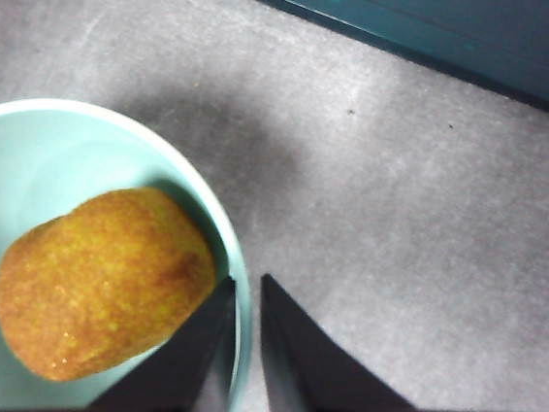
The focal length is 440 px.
If this photo were rotated a quarter turn anticlockwise, which part would the yellow-brown fruit end up in, top or bottom?
=> Bottom.
If the camera swivels sideways, in which direction, left or right, does the yellow-brown fruit get centred before it is lost?
=> Left.
